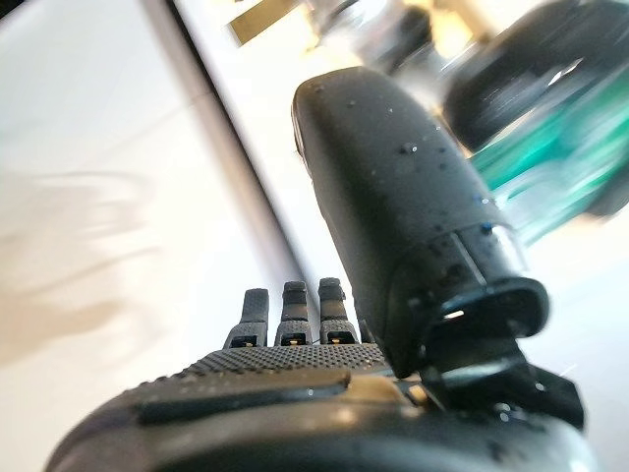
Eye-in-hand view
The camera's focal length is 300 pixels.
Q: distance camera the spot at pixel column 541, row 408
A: 4.9 centimeters.
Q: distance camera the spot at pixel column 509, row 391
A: 5.0 centimeters.
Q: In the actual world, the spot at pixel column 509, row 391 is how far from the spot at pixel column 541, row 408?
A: 0.6 centimeters.
